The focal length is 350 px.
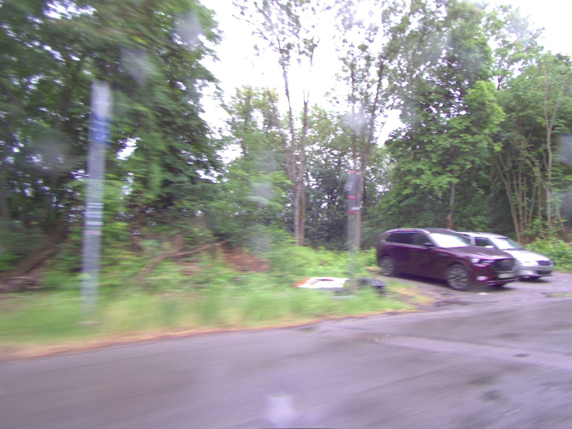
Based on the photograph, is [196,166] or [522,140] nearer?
[196,166]

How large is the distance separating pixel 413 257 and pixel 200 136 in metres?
11.2

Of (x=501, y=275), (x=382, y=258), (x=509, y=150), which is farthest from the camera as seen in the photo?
(x=509, y=150)

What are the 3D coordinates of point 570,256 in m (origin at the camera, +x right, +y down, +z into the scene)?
(12.90, 1.84, 15.31)

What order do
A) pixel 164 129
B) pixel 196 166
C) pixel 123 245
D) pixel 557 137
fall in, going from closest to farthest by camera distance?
pixel 123 245 < pixel 164 129 < pixel 196 166 < pixel 557 137

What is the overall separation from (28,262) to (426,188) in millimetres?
25648

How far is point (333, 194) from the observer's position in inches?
1436

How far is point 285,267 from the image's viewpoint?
33.0 feet

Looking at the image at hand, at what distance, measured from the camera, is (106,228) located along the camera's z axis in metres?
10.4

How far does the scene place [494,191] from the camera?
28.5m

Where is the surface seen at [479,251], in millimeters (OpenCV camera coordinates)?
(5523, 1017, 9770)

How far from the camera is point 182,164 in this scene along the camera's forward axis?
52.8 feet

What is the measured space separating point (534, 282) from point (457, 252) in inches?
130

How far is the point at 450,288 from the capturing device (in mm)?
10009

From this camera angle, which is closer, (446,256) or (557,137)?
(446,256)

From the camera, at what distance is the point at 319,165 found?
114 ft

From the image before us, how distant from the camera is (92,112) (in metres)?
5.31

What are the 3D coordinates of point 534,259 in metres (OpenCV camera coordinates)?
(8.20, 1.43, 11.18)

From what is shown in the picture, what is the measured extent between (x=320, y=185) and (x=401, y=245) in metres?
22.9

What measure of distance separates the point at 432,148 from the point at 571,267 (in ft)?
36.9

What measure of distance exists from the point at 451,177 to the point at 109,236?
790 inches

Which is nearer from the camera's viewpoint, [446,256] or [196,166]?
[446,256]

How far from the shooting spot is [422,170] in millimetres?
23312
